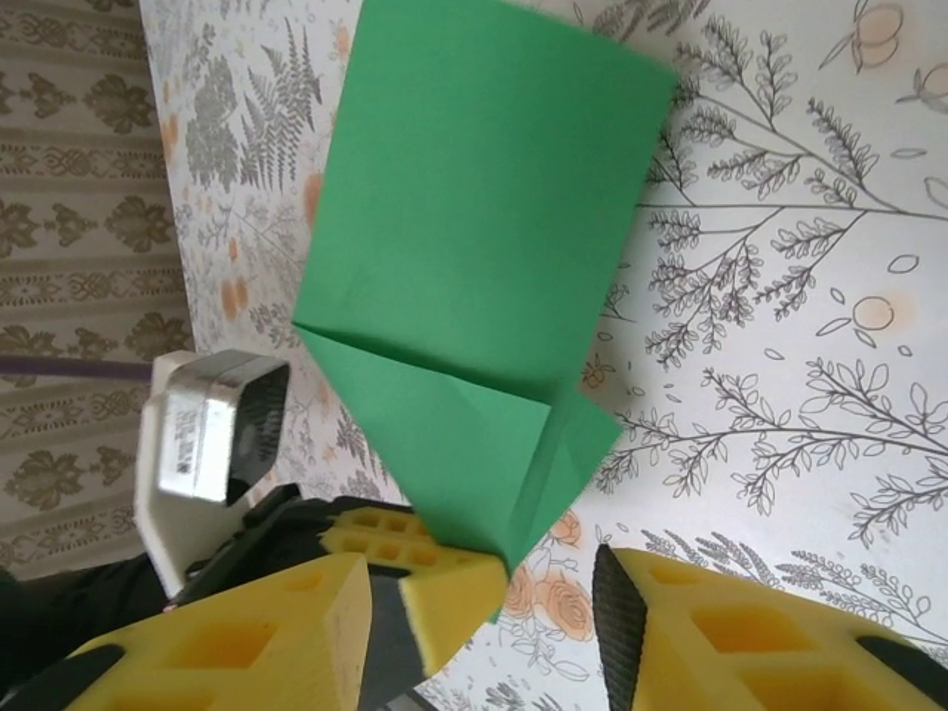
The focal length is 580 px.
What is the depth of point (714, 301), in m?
0.180
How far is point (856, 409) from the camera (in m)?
0.155
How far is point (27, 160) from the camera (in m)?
0.625
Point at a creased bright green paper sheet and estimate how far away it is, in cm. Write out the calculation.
Pixel: (495, 134)
Endpoints: (312, 243), (600, 305)
Apparent size = √((600 - 312)² + (305 - 243)²) = 295 px
Real size ≈ 8.8 cm
Distance = focal length × real size / apparent size = 580 × 8.8 / 295 = 17.3 cm
